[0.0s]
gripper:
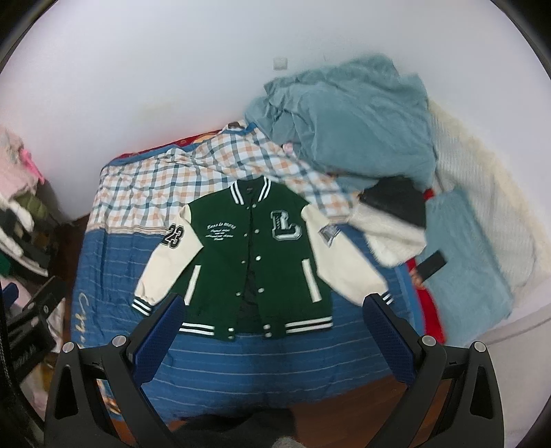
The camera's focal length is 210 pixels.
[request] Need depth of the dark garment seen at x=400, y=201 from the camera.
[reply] Looks like 73.5 cm.
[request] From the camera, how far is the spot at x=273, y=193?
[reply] Estimated at 87.4 cm.
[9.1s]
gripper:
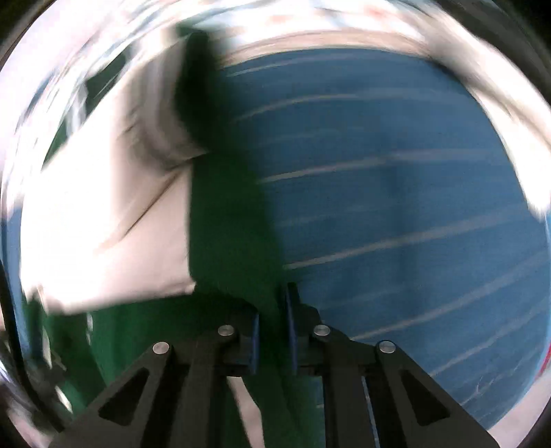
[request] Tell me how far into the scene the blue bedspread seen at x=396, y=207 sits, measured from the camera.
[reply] About 13.7 cm from the camera.
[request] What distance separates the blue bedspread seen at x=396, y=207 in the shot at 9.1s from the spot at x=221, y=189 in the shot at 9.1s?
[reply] About 12.2 cm, straight-line.
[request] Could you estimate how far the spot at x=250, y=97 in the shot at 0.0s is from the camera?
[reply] Depth: 101.4 cm.
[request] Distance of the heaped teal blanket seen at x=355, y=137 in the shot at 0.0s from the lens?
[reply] Its depth is about 72.8 cm.
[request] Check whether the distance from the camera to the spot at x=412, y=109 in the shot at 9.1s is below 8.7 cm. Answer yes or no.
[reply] no
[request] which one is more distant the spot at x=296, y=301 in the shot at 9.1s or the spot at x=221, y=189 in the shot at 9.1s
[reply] The spot at x=221, y=189 in the shot at 9.1s is further.
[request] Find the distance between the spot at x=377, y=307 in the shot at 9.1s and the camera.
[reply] Depth: 13.2 cm.
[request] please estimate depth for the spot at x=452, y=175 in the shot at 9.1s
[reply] The camera is 13.4 cm from the spot at x=452, y=175 in the shot at 9.1s.
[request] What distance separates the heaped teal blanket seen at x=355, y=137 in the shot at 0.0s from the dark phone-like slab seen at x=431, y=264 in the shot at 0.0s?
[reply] About 57.1 cm, straight-line.
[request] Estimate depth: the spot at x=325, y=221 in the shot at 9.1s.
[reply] Estimated at 14.2 cm.
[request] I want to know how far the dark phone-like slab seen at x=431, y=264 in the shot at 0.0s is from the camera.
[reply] 66.3 cm.
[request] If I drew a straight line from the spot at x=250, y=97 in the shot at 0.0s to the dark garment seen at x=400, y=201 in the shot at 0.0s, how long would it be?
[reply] Best guess: 93.0 cm.
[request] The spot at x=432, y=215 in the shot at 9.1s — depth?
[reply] Its depth is about 13.4 cm.
